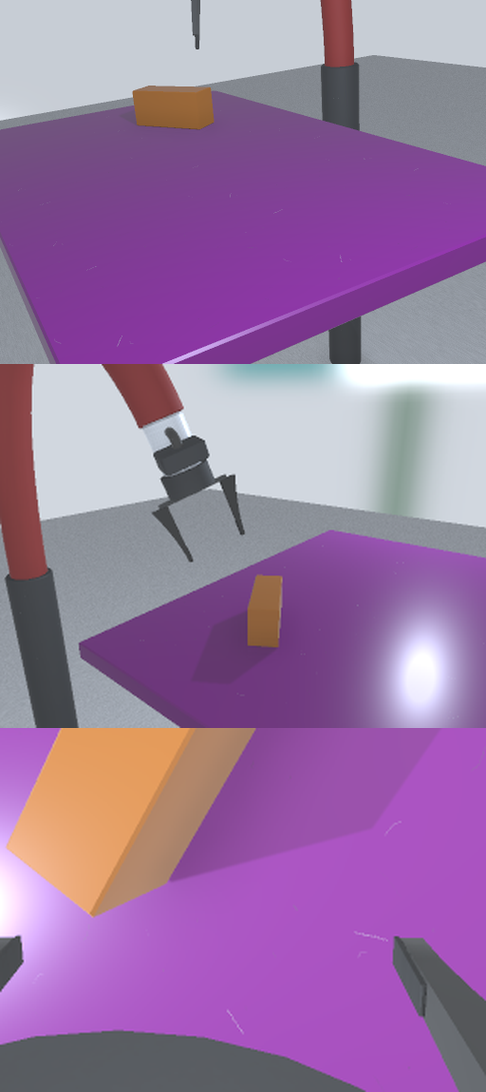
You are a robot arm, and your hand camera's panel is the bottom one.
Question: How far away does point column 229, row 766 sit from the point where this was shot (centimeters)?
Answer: Somewhere near 27.6 centimeters.

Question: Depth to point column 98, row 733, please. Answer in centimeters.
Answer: It's 23.2 centimeters away.

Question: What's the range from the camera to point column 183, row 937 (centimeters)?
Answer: Close to 31.4 centimeters.

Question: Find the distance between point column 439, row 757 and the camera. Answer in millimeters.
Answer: Looks like 252 millimeters.

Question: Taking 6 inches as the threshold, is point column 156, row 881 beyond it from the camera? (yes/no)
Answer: yes

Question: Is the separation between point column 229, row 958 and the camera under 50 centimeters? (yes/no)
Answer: yes

